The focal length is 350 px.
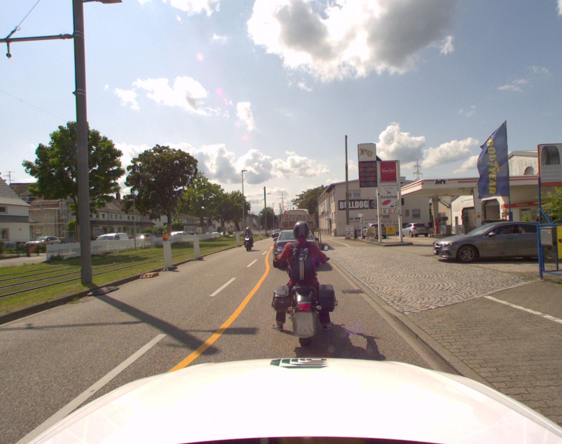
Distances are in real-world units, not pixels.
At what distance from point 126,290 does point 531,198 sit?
36.2m

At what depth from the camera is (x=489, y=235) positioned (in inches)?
460

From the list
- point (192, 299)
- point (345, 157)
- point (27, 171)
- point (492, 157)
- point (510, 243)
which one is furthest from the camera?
point (345, 157)

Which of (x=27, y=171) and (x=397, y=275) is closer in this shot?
(x=397, y=275)

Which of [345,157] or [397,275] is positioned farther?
[345,157]

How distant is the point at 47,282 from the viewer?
491 inches

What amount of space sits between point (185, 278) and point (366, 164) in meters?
18.0

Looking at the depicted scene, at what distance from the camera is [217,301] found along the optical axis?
744cm

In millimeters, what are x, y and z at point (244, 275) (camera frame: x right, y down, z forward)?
(-1201, 1763, 11449)

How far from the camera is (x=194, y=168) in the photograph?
43.0 meters

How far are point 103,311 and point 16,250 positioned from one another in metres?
37.2

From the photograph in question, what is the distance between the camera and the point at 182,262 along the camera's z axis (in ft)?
56.6

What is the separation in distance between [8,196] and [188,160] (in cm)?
2214

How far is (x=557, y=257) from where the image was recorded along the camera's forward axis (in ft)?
26.1

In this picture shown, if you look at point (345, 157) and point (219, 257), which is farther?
point (345, 157)

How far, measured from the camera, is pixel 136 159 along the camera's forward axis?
136 feet

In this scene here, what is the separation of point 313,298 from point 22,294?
9088 mm

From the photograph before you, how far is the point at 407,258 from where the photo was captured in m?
14.2

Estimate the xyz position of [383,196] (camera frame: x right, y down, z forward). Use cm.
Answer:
(762, -187, 2534)

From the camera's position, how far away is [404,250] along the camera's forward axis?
740 inches

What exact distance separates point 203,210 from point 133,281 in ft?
149

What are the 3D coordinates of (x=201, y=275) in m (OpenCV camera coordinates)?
(-2.73, 1.84, 12.03)

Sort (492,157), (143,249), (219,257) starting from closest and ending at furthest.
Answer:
1. (492,157)
2. (219,257)
3. (143,249)
